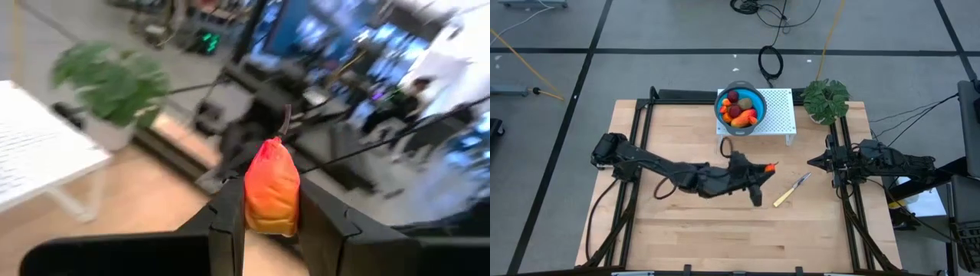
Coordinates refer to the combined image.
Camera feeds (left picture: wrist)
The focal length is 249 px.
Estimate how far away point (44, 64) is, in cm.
224.4
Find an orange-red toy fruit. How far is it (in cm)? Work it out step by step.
Position in the image: (271, 188)
Edges: (246, 171), (297, 171)
Size in pixels = 297 - 246 = 51 px
True size ≈ 1.9 cm
Depth = focal length × true size / size in pixels = 249 × 1.9 / 51 = 9.3 cm
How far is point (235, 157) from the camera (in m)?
0.317
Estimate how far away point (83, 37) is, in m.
3.038
